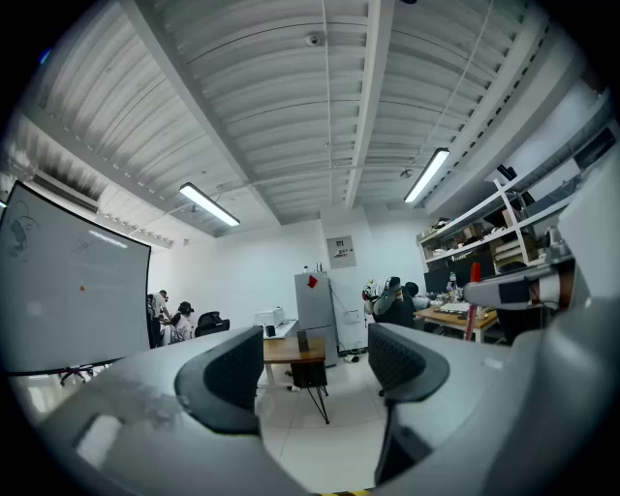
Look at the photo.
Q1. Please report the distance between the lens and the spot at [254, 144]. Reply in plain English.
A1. Roughly 139 centimeters from the viewpoint.

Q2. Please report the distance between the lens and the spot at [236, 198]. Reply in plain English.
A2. Roughly 225 centimeters from the viewpoint.

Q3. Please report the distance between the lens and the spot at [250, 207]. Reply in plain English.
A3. Roughly 259 centimeters from the viewpoint.

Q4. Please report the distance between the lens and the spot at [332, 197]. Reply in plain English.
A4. Roughly 262 centimeters from the viewpoint.

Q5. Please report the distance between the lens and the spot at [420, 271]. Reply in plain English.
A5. Roughly 252 centimeters from the viewpoint.

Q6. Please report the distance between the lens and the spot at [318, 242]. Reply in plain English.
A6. Roughly 286 centimeters from the viewpoint.

